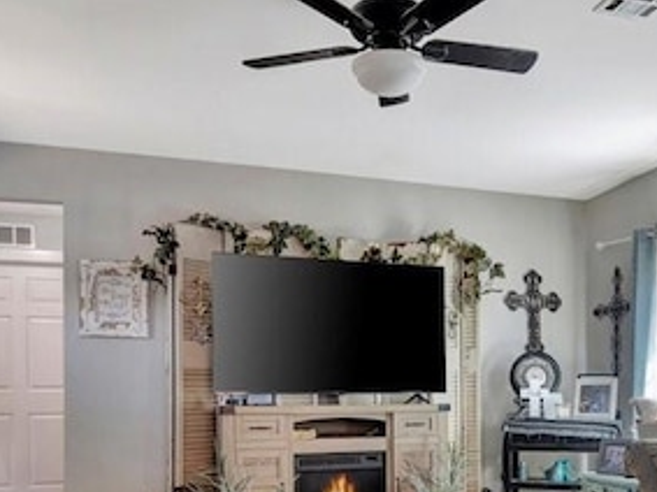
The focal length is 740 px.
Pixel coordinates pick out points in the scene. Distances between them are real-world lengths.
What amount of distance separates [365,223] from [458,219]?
2.30 ft

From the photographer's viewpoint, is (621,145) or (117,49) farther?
(621,145)

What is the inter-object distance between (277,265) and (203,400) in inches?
37.6

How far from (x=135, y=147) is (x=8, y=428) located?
8.71 feet

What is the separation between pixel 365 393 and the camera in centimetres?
452

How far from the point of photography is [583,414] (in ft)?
15.7

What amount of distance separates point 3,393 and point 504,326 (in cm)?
388

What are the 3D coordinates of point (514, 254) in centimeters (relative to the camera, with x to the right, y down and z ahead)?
(139, 7, 542)

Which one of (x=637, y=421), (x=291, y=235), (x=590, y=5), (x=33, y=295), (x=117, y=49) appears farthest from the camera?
(x=33, y=295)

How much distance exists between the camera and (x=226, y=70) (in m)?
3.58

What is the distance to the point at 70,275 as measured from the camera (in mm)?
4714

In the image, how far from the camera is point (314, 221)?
5085mm

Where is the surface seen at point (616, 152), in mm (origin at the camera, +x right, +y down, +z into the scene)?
(1777, -572, 4489)

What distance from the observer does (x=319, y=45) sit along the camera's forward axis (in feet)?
10.7

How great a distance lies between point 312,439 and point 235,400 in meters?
0.52

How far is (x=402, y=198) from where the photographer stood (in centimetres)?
526

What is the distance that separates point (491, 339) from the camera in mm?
5273

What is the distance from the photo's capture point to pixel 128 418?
4.61 metres

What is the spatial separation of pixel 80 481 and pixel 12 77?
227 centimetres

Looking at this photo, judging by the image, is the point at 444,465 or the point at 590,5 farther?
the point at 444,465

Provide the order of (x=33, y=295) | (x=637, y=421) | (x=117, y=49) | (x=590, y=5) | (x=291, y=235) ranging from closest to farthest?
(x=590, y=5), (x=117, y=49), (x=637, y=421), (x=291, y=235), (x=33, y=295)

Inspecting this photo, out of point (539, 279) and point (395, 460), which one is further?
point (539, 279)

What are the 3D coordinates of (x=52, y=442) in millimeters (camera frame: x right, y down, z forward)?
(-2142, 1568, 5973)
